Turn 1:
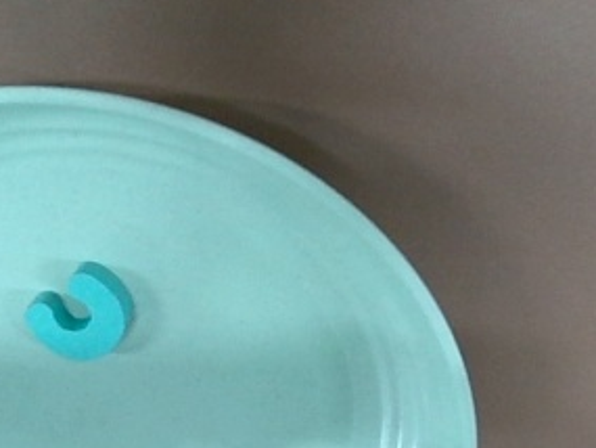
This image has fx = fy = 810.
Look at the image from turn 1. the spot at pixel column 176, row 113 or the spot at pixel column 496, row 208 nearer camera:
spot at pixel column 176, row 113
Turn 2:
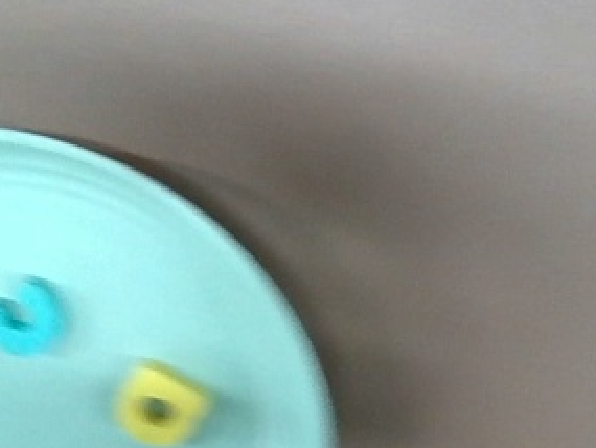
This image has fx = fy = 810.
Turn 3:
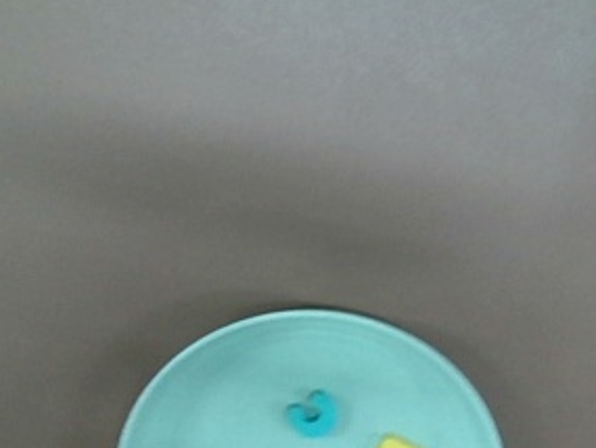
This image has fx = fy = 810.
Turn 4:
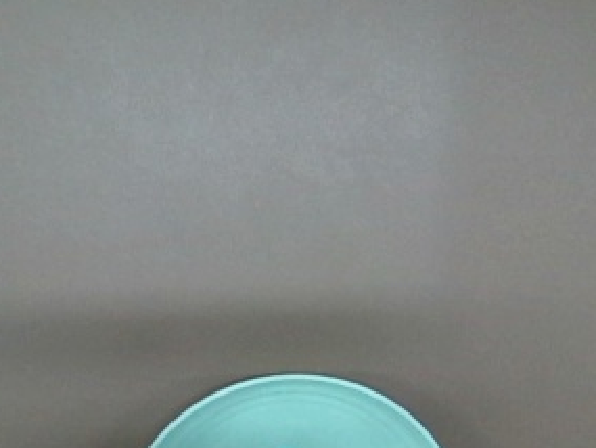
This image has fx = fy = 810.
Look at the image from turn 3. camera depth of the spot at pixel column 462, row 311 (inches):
16.0
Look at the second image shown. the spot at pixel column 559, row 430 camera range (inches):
10.2
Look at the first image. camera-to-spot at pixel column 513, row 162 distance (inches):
7.7
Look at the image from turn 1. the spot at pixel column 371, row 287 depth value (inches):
7.5
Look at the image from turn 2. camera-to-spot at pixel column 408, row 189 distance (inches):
9.4
